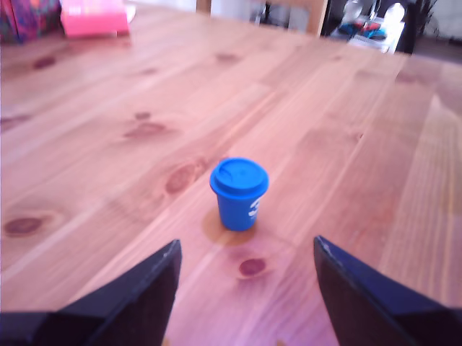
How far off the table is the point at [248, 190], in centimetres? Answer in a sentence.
The point at [248, 190] is 4.0 centimeters above the table.

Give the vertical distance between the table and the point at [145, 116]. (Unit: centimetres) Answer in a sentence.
Measured up from the table, the point at [145, 116] is at 0.0 centimeters.

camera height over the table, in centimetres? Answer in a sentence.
The lens's height over the table is 16.9 centimeters.

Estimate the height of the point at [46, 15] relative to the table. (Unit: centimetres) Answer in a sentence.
Relative to the table, the height of the point at [46, 15] is 2.7 centimeters.

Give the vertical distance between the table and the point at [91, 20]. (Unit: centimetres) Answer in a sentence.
Relative to the table, the height of the point at [91, 20] is 2.3 centimeters.

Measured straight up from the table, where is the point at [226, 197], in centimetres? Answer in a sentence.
Measured up from the table, the point at [226, 197] is at 3.6 centimeters.

